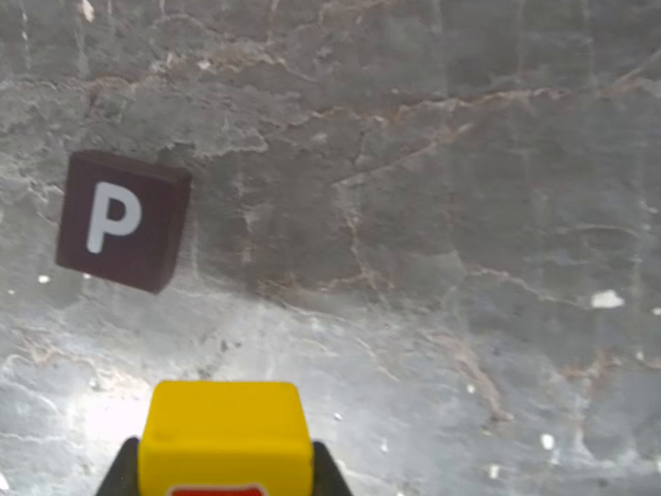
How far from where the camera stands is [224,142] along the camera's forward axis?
12.1 centimetres

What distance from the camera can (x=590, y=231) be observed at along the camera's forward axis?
0.13 m

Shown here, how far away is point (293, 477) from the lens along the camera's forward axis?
8.1 centimetres

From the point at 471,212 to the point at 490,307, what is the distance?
0.02 metres

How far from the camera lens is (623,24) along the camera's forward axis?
12.1 cm

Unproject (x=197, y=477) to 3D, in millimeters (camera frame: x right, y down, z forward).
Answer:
(-23, 35, 77)

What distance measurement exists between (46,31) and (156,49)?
0.106 ft

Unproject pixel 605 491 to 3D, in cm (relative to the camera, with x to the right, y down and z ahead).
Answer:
(7.0, 5.9, 14.8)

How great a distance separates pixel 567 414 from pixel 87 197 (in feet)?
0.45

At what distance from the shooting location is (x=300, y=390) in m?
0.14

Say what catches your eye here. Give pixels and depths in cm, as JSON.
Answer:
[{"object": "dark stone floor", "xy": [528, 68], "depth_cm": 12.2}]

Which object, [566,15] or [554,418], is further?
[554,418]

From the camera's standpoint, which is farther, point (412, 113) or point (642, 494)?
point (642, 494)

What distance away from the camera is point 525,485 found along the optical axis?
14.7 centimetres

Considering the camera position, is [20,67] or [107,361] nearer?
[20,67]

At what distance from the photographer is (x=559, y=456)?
14.6cm

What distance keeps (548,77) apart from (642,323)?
6.3 cm

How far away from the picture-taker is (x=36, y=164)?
119 millimetres
